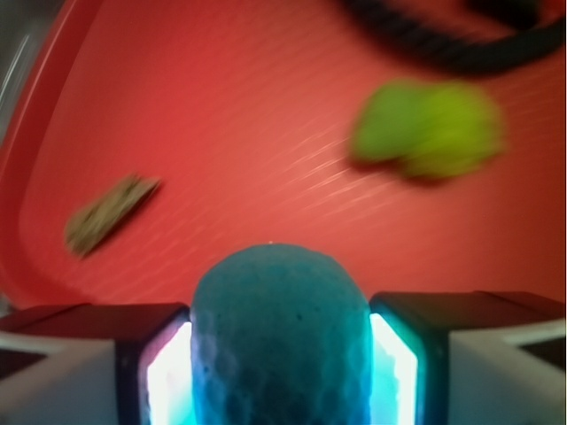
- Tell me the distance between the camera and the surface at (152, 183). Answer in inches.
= 6.5
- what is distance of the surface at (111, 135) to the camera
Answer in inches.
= 7.1
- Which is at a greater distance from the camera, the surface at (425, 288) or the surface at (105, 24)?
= surface at (105, 24)
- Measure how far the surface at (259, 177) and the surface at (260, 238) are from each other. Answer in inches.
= 1.4
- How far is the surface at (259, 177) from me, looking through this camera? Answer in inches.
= 6.6
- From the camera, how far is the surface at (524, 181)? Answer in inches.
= 5.9
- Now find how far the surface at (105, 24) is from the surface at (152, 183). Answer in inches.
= 4.9
